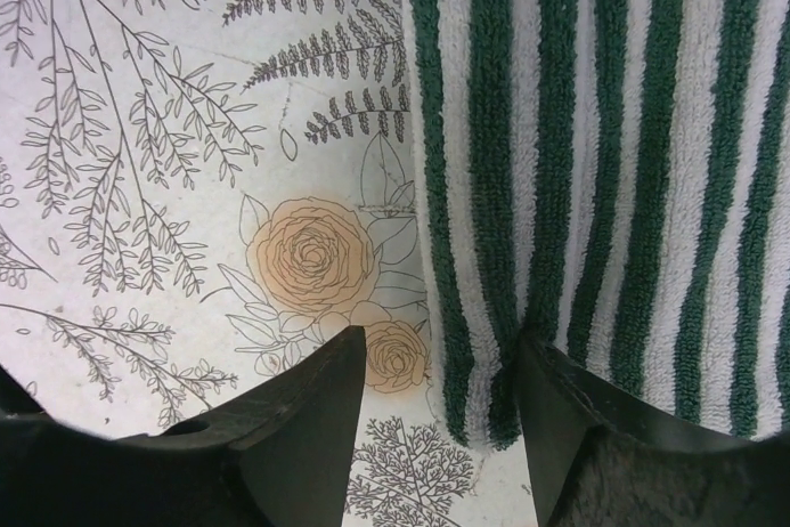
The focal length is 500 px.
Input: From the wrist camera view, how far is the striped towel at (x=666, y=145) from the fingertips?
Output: 3.2 in
